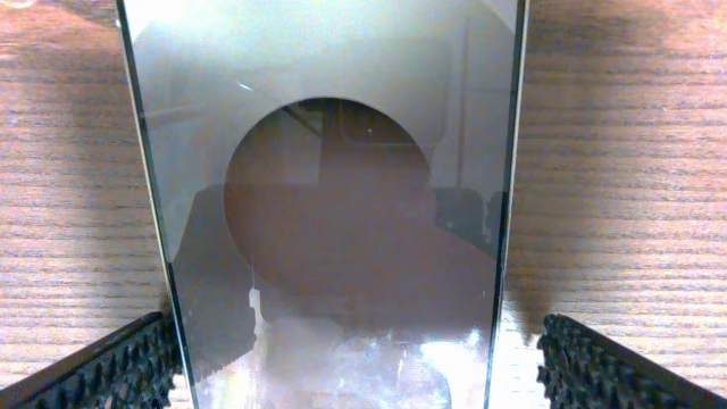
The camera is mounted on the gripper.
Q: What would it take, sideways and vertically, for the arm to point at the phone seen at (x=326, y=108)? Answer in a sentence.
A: To center the phone seen at (x=326, y=108) on the tool axis, the gripper moves 0.7 cm left and 5.7 cm up.
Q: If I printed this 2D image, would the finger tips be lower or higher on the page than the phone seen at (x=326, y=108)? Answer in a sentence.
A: The finger tips are lower in the 2D image.
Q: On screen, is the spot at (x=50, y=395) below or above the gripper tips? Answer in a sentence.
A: The spot at (x=50, y=395) appears below the gripper tips in the picture.
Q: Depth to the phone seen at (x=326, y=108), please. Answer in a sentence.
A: The phone seen at (x=326, y=108) sits 7.4 cm from the camera.
